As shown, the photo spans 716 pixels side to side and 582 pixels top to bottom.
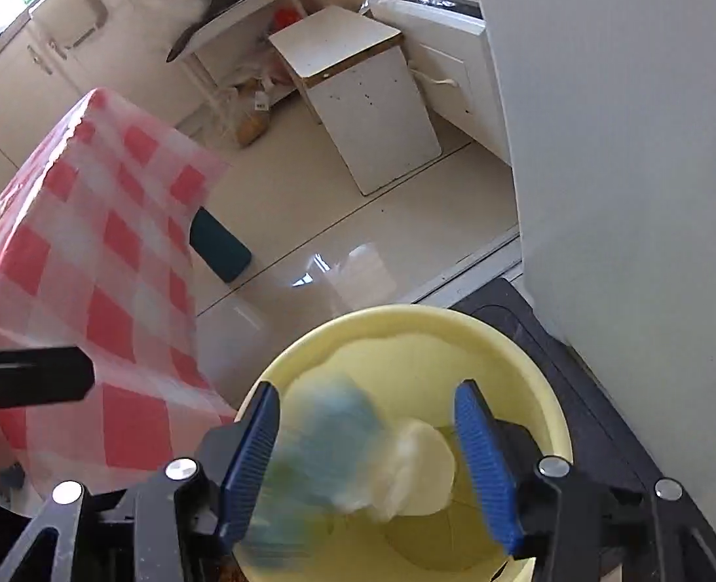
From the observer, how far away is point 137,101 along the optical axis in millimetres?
1048

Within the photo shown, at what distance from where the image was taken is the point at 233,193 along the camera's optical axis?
883mm

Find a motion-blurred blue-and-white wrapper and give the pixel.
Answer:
(324, 443)

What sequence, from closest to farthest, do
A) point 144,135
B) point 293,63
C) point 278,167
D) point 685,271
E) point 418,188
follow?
point 685,271 < point 144,135 < point 293,63 < point 418,188 < point 278,167

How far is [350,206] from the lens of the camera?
0.699m

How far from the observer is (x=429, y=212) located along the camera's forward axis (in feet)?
2.031

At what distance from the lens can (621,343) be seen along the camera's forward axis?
231 millimetres

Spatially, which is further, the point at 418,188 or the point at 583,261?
the point at 418,188

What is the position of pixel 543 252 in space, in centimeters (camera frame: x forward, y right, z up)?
(28.0, 13.9, 2.9)

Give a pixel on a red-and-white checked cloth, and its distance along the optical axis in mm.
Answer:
[105,259], 311 mm

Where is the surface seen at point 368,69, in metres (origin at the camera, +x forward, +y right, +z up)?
(0.529, 0.014, 0.325)

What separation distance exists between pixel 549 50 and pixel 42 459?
319 millimetres

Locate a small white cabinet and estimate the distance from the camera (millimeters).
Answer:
(360, 102), 568 millimeters

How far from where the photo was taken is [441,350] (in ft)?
0.838

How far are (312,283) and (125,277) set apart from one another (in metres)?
0.335

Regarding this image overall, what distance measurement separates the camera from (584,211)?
0.646ft

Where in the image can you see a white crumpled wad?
(419, 466)

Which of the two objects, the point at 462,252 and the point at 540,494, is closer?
the point at 540,494

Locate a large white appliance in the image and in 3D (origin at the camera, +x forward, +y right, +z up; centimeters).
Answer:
[694,181], at (10.9, 12.7, 4.2)

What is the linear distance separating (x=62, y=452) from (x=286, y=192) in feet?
2.291

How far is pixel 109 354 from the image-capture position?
0.266m
